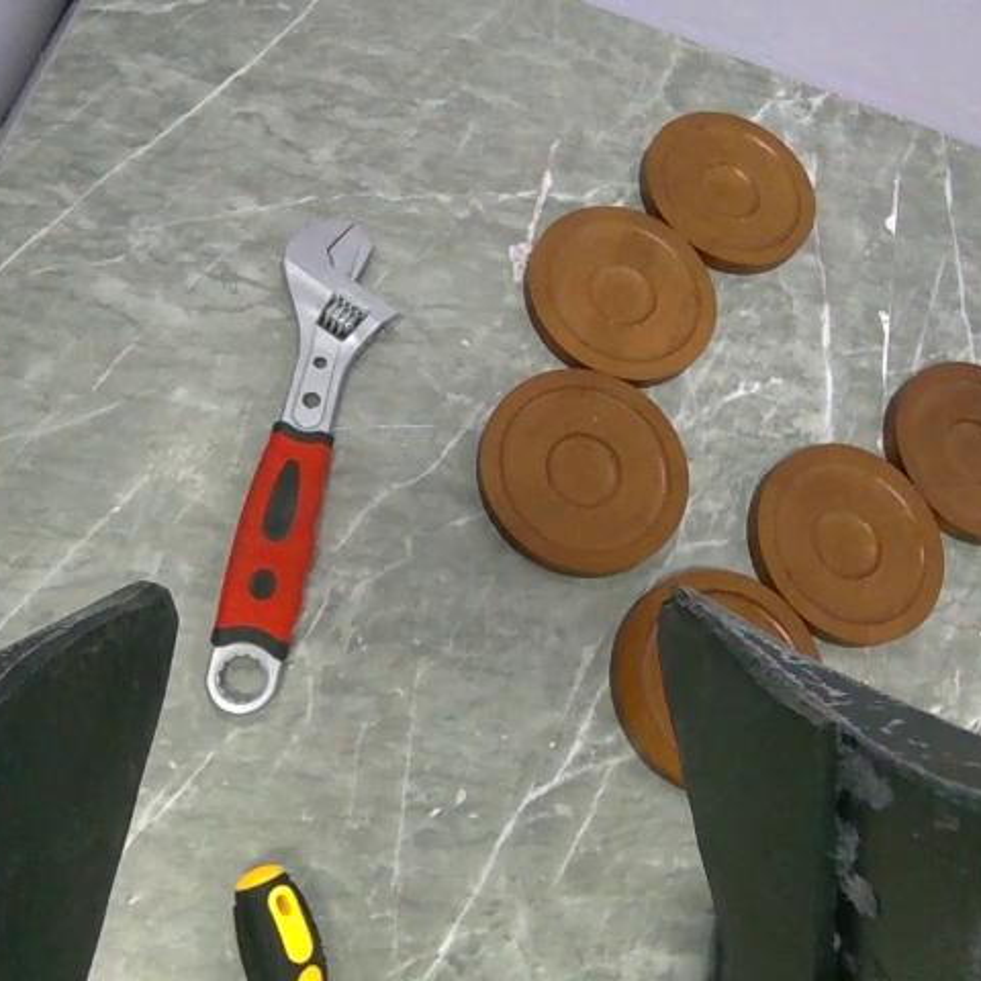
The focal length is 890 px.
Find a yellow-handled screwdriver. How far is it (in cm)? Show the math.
Location: (272, 914)
Opposite edges: (238, 937), (311, 918)
Size in the image = √((311 - 238)² + (937 - 918)²) = 75 px
Physical size ≈ 2.9 cm
Distance = focal length · physical size / size in the image = 890 · 2.9 / 75 = 34.4 cm
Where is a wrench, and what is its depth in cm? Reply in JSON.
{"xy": [344, 315], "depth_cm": 44.6}
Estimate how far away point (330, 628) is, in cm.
40.8
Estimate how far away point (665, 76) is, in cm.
56.1
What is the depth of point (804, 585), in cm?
45.3
